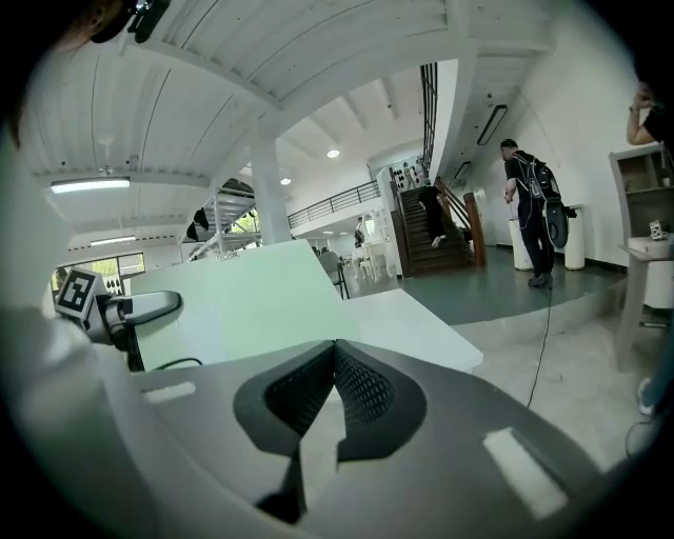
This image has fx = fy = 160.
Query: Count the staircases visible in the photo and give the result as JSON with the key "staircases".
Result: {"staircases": 1}
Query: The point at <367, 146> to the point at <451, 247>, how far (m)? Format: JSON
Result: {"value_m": 6.36}
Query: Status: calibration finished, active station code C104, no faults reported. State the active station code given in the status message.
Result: C104
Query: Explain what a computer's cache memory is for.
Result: Cache memory keeps frequently used data close to the processor so it can be reached faster.
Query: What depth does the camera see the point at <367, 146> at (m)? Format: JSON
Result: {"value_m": 6.39}
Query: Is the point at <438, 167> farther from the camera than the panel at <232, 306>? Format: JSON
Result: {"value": true}
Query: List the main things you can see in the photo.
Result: Gripper jaws, a pale tabletop, a black-and-white square marker, people, a staircase, railings, chairs and ceiling lights are in view.
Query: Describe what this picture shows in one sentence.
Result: A wide-angle view from behind a gripper shows a pale green and white tabletop in a large white room, with people and a wooden staircase in the background.
